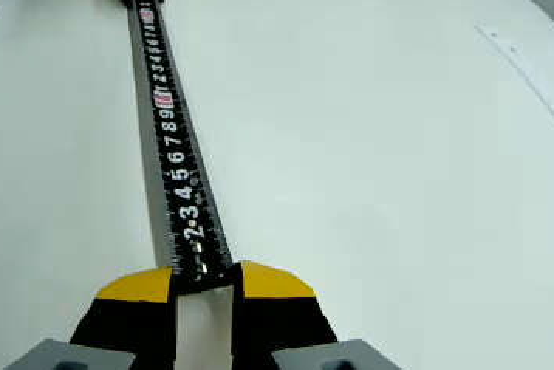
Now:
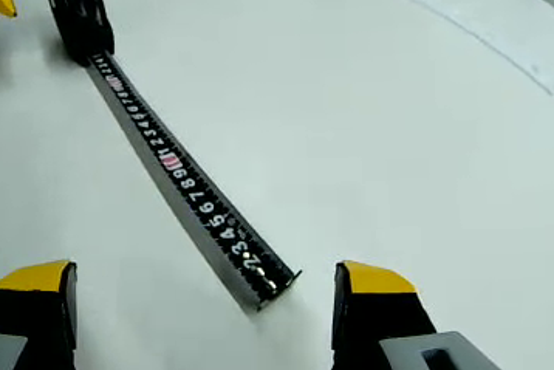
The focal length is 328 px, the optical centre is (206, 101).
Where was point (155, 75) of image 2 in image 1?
[198, 36]
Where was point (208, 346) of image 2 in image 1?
hidden
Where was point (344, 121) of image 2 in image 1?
[386, 152]
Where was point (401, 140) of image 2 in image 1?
[442, 196]
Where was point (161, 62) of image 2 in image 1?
[209, 26]
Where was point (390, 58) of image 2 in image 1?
[459, 100]
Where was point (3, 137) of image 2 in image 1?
[22, 53]
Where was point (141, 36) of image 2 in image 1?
out of view
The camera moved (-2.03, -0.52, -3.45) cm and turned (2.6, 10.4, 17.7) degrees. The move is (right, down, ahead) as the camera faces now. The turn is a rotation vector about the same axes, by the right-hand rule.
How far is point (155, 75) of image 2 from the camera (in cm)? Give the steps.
Same point in image 1: (198, 36)
Lens distortion: small
Without the rotation = (198, 36) rotated by (-2.6, -10.4, -17.7) degrees = (121, 65)
Shift in x = 121 - 155 = -34 px
Pixels from centre = 121 - 206 = -85 px
Depth = (focal length * move right - pixels from centre * move ahead) / shift = (328 * (-2.03) - (-85) * (-3.45)) / (-34) = (-665.84 - 293.25) / (-34) = -959.09 / (-34) = 28.2 cm
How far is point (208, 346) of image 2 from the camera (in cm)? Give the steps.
Same point in image 1: hidden, so can't triangulate
Depth ≈ 13.0 cm
